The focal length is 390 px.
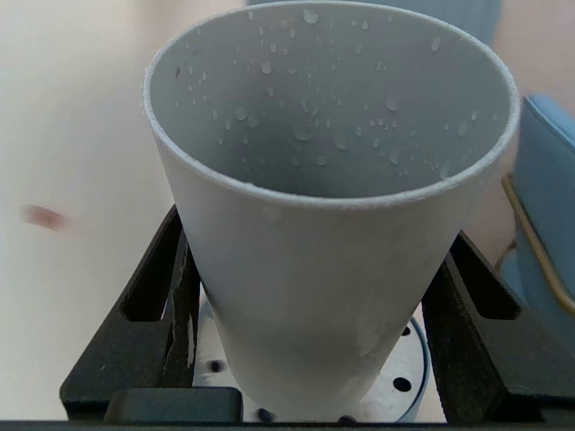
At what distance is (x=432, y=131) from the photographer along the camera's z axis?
4.46 inches

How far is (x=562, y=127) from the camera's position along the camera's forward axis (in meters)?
0.63

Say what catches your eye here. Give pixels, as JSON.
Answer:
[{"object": "cup", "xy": [327, 251]}]

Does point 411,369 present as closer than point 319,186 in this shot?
No

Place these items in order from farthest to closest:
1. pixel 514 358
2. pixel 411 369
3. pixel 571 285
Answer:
pixel 571 285
pixel 411 369
pixel 514 358

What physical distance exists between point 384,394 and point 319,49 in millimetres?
158

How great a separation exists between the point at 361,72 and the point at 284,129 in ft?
0.10

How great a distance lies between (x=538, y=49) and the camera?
2.825 feet

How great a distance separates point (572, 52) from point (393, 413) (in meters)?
0.97

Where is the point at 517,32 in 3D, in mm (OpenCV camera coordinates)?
(483, -386, 854)

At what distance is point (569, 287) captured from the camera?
0.61m

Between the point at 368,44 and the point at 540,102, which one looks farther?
the point at 540,102

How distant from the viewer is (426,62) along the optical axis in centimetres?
11.1

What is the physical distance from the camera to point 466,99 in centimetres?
10.1

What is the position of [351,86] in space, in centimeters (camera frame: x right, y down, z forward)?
(2.1, -4.2, 12.9)

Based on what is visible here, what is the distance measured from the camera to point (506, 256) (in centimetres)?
106.9

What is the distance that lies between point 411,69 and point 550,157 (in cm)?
65.5

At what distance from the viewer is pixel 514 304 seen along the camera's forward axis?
96mm
